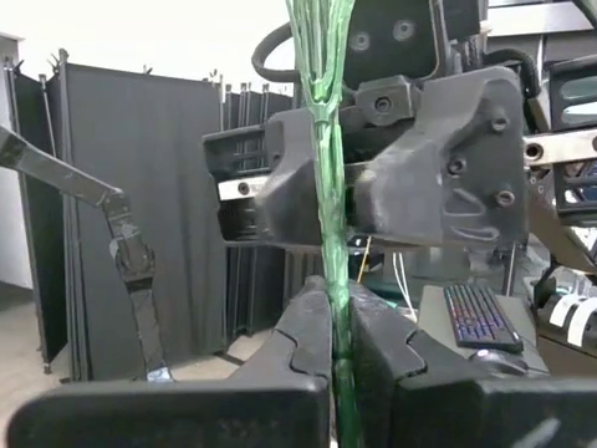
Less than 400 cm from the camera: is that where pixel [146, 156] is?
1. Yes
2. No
1

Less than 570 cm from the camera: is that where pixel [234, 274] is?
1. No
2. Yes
2

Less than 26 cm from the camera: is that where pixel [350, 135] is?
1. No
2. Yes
2

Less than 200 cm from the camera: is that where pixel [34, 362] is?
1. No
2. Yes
1

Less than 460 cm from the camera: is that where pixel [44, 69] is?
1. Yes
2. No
1

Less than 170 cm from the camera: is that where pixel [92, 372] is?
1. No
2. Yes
1

